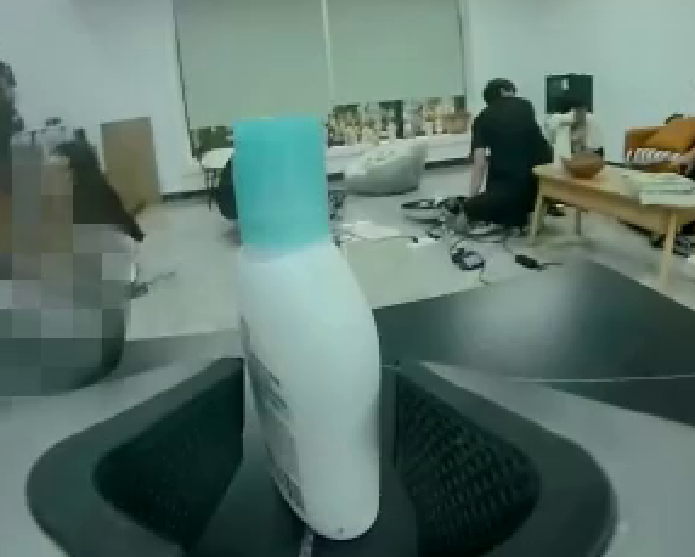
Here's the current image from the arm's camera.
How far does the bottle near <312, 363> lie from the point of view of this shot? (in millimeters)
~87 millimeters

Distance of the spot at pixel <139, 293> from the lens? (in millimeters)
~2023 millimeters

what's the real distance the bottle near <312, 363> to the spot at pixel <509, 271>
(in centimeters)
~194.3 centimeters

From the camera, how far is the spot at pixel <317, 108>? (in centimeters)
~386.9 centimeters

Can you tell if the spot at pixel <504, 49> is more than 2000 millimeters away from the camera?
yes

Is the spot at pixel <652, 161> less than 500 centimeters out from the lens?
yes

